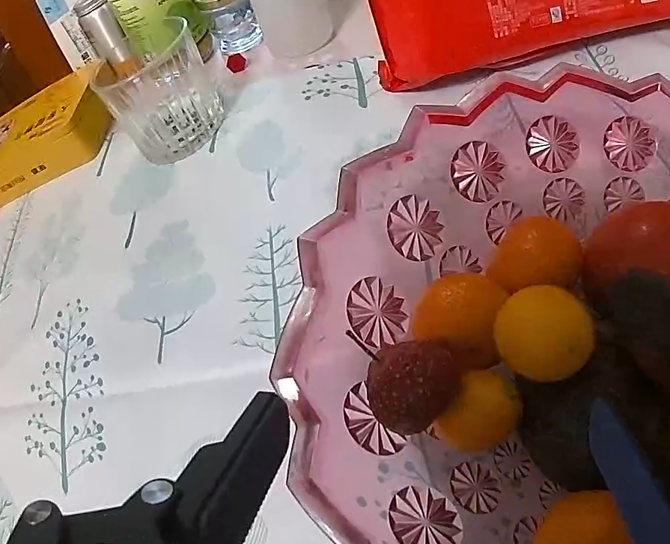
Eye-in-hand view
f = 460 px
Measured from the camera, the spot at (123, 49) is thirty-seven centimetres away.
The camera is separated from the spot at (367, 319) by eighteen centimetres.
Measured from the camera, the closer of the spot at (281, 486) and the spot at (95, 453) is the spot at (281, 486).
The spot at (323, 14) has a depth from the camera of thirty-five centimetres.
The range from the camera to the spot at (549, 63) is twenty-nine centimetres.
